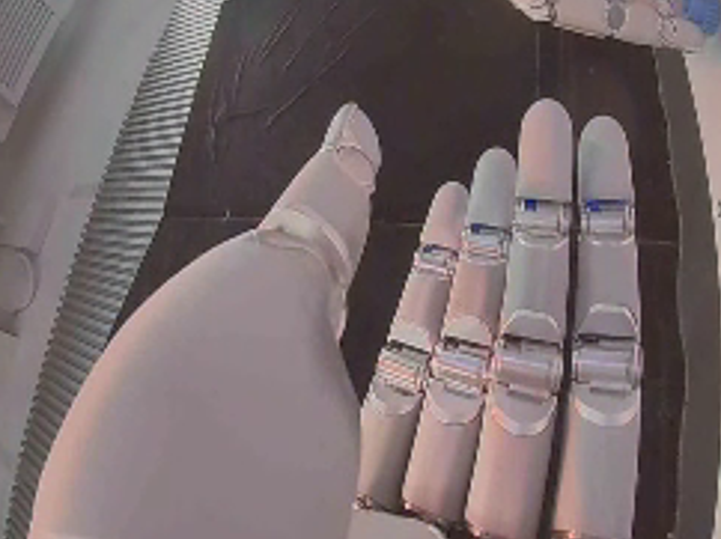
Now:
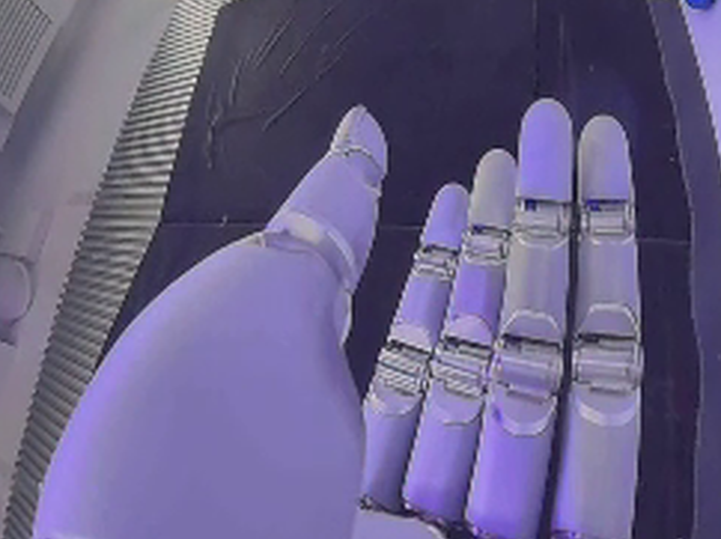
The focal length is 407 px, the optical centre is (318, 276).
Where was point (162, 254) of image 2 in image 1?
[165, 248]
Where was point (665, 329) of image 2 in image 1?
[661, 330]
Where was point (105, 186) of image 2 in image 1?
[108, 179]
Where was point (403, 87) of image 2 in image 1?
[405, 87]
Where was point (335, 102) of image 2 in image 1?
[334, 100]
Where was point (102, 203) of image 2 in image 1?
[105, 196]
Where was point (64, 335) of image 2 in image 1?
[67, 326]
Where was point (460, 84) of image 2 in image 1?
[461, 85]
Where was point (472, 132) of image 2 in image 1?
[472, 133]
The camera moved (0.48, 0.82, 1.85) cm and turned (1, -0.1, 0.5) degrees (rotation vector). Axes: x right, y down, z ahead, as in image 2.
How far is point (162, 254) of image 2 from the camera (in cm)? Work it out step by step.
In image 1: (165, 248)
Lens distortion: small
With the camera's turn undone = (165, 248) rotated by (-1, 0.1, -0.5) degrees = (166, 256)
Disparity in x = 166 - 162 = 4 px, too small to triangulate
Estimated depth ≈ 114.9 cm
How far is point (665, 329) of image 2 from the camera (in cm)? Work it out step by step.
In image 1: (661, 330)
Lens distortion: too large to triangulate
Estimated depth ≈ 54.5 cm
